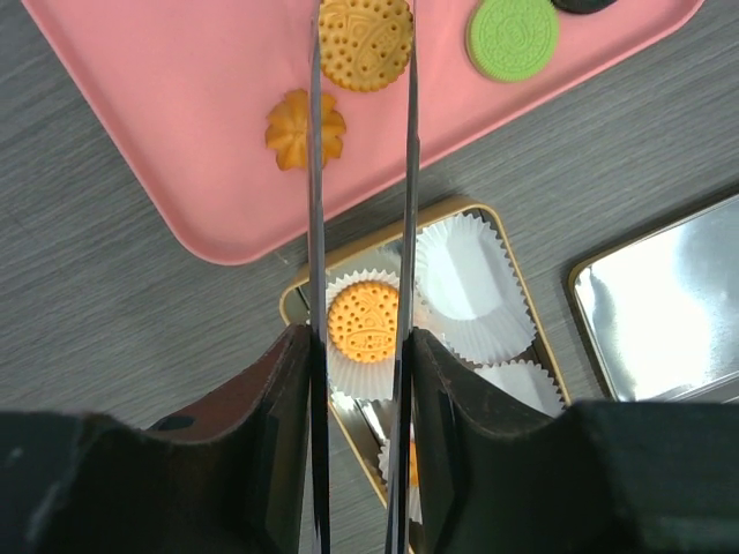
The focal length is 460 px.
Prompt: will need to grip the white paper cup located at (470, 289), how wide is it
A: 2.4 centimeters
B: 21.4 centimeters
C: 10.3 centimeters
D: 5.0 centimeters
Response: D

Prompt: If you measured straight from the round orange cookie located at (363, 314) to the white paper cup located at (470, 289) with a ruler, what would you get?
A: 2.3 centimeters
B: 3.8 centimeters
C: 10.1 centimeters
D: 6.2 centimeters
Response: D

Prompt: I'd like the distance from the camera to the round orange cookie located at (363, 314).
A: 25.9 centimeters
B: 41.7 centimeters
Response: A

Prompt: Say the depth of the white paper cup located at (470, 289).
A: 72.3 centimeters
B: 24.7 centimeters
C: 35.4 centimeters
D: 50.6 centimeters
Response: B

